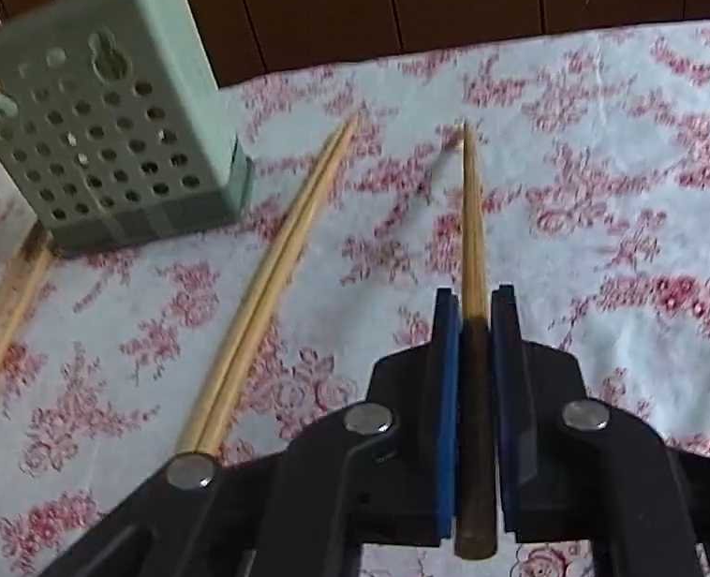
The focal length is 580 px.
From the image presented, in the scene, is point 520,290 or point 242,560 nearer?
point 242,560

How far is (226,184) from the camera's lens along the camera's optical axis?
0.925 ft

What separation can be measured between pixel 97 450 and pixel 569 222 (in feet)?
0.749

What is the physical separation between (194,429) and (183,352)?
4.2 cm

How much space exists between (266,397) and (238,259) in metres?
0.081

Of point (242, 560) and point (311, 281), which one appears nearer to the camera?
point (242, 560)

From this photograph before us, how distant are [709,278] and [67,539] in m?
0.278

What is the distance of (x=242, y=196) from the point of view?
30.0cm

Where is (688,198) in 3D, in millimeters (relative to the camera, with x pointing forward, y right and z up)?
(229, 152, 37)

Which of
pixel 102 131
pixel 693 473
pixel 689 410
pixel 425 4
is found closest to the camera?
pixel 693 473

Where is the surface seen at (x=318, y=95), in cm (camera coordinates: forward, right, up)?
(36.0, -2.6, 12.4)

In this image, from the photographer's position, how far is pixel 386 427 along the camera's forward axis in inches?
3.26

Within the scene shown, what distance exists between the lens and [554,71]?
318 millimetres

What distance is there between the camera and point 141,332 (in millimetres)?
260

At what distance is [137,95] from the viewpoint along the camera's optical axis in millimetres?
237

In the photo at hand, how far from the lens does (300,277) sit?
10.23 inches

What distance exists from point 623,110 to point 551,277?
128 millimetres

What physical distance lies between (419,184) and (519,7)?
121.8 cm

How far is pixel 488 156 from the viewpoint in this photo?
282mm

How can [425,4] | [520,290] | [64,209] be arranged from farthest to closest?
1. [425,4]
2. [64,209]
3. [520,290]

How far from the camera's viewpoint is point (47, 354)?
10.49 inches

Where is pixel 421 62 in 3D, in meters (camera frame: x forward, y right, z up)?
(0.360, 0.041, 0.149)

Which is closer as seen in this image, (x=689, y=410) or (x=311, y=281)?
(x=689, y=410)
